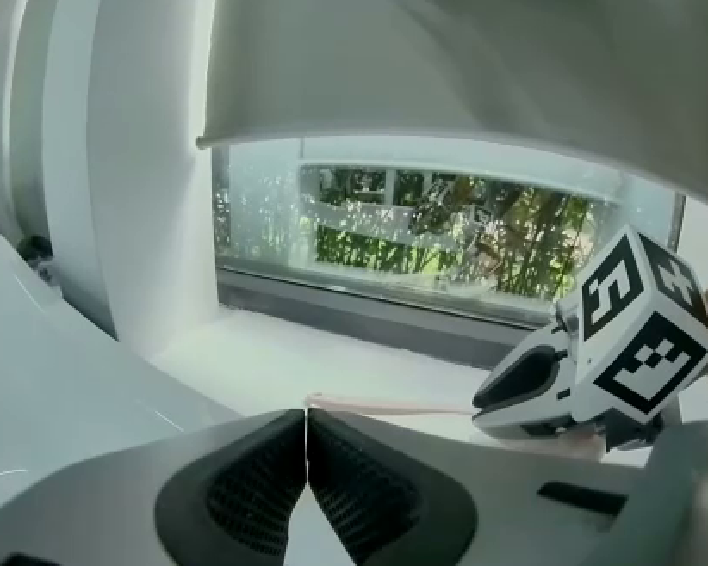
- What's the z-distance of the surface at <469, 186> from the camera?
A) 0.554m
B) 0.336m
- A) 0.554m
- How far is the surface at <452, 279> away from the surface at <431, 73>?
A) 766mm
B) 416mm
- B) 416mm
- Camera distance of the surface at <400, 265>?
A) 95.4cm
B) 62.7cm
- B) 62.7cm
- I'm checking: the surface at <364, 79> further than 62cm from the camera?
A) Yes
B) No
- B) No
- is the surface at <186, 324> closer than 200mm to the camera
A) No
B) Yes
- A) No
